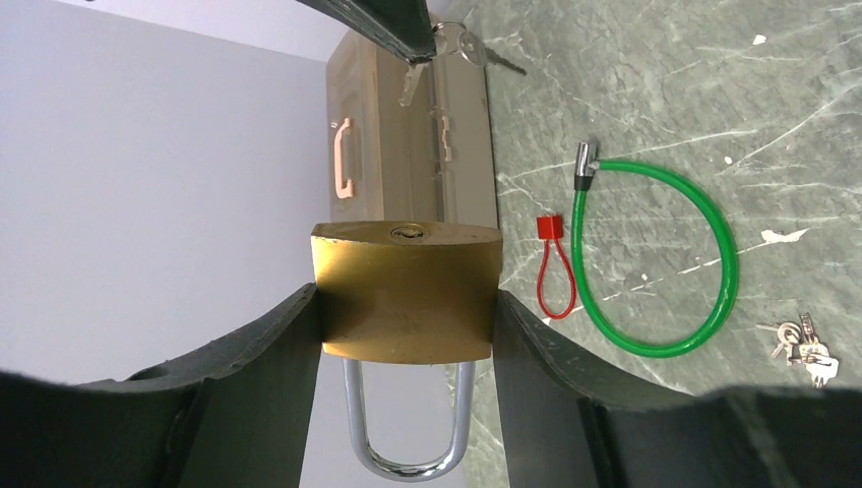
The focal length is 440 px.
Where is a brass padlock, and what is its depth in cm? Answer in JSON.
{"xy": [405, 273], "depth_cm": 12.7}
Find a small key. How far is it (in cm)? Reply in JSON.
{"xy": [821, 365], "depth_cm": 34.8}
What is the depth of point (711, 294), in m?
0.42
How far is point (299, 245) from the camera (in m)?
0.78
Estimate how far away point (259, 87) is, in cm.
85.4
